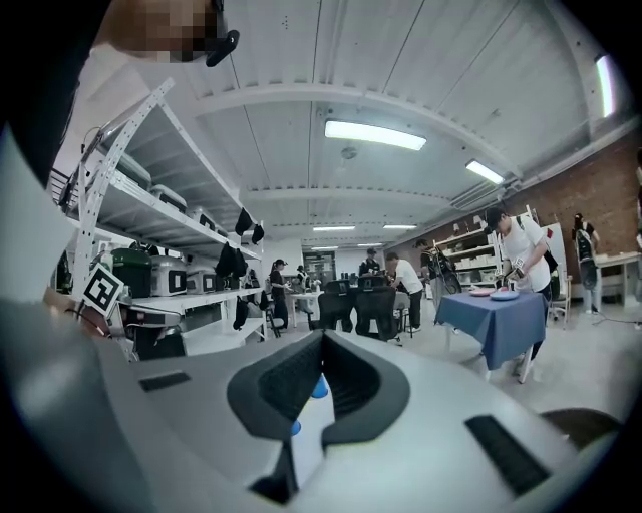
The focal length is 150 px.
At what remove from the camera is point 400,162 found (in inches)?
86.42

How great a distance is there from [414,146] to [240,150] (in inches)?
91.47

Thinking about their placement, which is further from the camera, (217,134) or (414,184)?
(414,184)

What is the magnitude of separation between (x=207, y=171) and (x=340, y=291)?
162.6cm

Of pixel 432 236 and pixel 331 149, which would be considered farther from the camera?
pixel 432 236

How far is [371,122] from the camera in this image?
1471 mm

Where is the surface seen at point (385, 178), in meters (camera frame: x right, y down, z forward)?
(1.196, -1.536, 2.681)

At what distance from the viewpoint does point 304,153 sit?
6.579 feet

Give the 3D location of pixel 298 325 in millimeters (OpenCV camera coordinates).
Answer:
(-657, 1696, 3500)

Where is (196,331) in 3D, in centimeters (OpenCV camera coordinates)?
(-128.4, 74.6, 114.1)

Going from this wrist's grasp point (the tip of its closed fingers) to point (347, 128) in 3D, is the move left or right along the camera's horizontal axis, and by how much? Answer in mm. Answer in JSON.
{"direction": "right", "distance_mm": 235}

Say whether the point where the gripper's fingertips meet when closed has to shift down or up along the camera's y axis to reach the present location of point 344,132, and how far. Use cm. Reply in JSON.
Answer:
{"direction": "up", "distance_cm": 134.5}

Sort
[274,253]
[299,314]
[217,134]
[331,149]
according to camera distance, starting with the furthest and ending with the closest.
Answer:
[274,253] > [299,314] > [331,149] > [217,134]

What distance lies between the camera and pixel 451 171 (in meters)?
2.240

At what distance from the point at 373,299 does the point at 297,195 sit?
7.841 feet

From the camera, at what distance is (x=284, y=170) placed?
2337mm

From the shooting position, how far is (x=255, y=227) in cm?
179.4

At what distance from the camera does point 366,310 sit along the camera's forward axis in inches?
62.88

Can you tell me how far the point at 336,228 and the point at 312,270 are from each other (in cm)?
200.5

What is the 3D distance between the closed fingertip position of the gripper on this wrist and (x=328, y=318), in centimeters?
181.0

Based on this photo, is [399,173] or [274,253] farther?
[274,253]

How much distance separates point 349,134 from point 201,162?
55.41 inches

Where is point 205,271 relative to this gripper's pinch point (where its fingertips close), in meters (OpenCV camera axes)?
(-0.970, 0.067, 0.933)

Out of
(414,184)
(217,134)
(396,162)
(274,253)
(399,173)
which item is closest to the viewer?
(217,134)

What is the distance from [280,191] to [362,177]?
1.637m

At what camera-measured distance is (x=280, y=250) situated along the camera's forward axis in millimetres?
5527

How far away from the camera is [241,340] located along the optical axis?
3.668 ft
